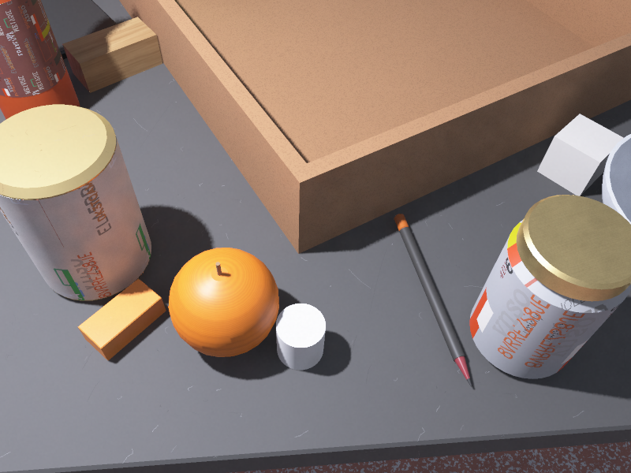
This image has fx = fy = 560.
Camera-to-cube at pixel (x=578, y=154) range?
about 42.7 centimeters

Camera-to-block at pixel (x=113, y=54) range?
about 49.5 centimeters

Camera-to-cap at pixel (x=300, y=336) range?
about 33.1 centimeters

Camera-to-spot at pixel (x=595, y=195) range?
about 45.0 centimeters

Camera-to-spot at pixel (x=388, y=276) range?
about 39.6 centimeters

